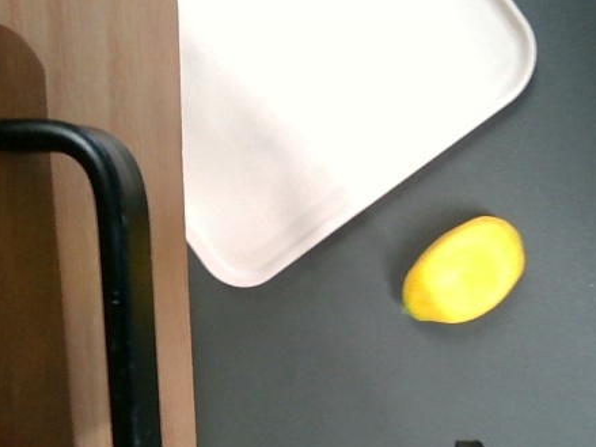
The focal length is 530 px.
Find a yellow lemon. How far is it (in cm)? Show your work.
Pixel: (466, 271)
Opposite edges: (413, 318), (516, 230)
Span in pixels = √((516 − 413)² + (318 − 230)²) = 135 px
Actual span ≈ 8.6 cm
Distance = focal length × actual span ÷ span in pixels = 530 × 8.6 ÷ 135 = 33.8 cm
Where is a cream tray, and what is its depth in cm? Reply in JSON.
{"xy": [323, 80], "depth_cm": 35.9}
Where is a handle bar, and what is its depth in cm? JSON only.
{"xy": [125, 325], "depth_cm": 11.6}
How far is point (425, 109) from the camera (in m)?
0.350
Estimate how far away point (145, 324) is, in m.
0.122
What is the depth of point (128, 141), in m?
0.185
